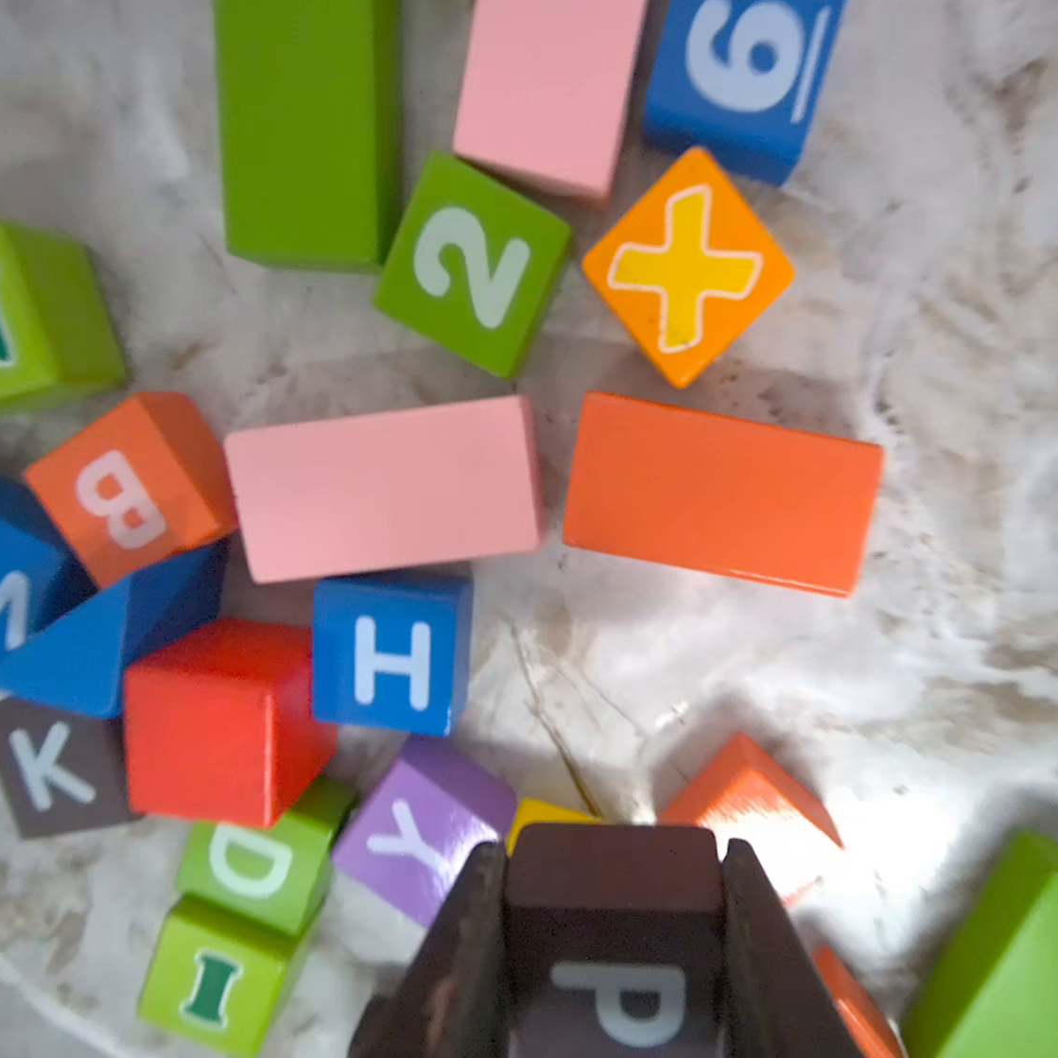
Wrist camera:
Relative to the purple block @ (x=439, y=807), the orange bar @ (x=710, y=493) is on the right in the image.
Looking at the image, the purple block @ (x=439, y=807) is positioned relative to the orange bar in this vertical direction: down.
